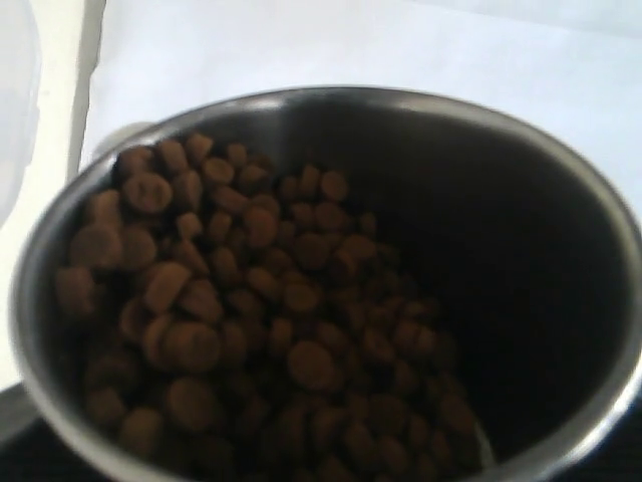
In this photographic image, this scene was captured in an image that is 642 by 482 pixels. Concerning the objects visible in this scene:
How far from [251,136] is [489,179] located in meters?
0.054

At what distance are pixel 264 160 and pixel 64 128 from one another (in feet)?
1.089

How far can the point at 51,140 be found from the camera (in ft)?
1.234

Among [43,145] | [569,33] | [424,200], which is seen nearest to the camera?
[424,200]

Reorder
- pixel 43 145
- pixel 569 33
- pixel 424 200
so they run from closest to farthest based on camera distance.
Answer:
1. pixel 424 200
2. pixel 569 33
3. pixel 43 145

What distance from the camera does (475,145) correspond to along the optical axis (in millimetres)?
106

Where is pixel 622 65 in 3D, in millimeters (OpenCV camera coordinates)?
(193, -99, 318)

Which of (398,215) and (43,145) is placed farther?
(43,145)

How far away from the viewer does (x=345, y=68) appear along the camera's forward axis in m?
0.359

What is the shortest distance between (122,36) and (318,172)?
34.1 cm

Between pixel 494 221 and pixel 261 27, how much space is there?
313 millimetres

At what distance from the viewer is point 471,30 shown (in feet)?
1.122

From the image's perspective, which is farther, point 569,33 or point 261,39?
point 261,39

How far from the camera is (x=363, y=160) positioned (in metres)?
0.121

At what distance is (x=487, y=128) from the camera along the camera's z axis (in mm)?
104

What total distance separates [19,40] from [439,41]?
28.6cm

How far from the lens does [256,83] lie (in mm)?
372

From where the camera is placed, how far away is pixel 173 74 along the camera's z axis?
386 millimetres

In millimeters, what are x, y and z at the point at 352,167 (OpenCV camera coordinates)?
(8, -13, 123)

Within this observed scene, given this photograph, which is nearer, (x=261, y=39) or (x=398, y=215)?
(x=398, y=215)

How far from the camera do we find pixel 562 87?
32.6cm

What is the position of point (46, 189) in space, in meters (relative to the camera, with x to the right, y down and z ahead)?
(-0.206, -0.024, 0.375)

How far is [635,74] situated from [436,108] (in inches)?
11.05
